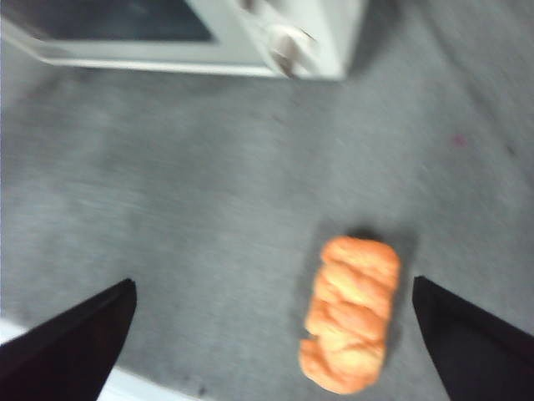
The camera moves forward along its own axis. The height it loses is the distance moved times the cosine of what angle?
24°.
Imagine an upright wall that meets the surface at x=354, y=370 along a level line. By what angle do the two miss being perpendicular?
21°.
